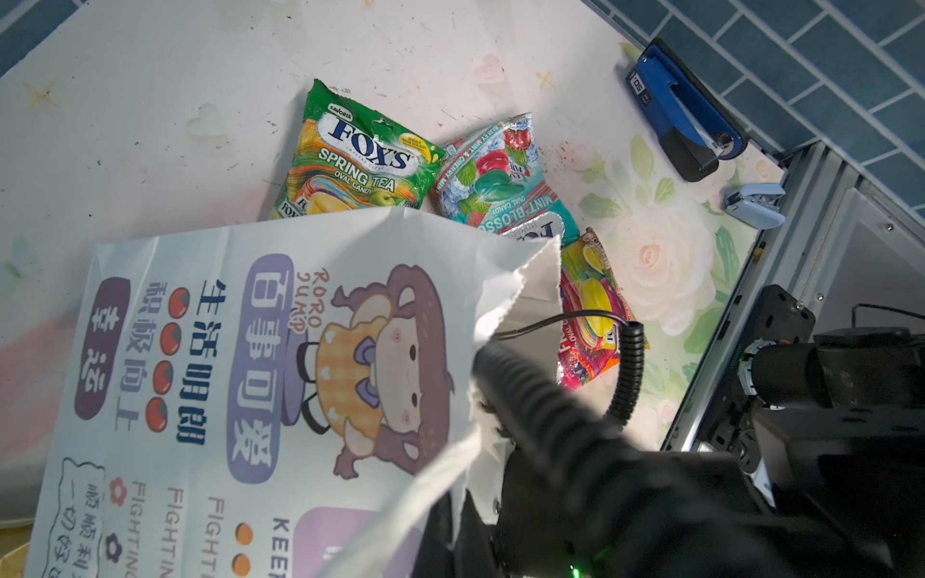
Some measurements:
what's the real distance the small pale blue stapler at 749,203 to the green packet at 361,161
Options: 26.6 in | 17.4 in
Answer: 17.4 in
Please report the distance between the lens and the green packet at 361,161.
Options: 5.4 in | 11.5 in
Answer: 11.5 in
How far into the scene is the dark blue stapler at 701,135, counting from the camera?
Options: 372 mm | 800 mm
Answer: 372 mm
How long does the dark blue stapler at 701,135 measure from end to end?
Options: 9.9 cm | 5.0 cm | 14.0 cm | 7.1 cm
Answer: 14.0 cm
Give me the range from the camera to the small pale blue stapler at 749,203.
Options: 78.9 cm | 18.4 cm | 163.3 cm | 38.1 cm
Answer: 38.1 cm
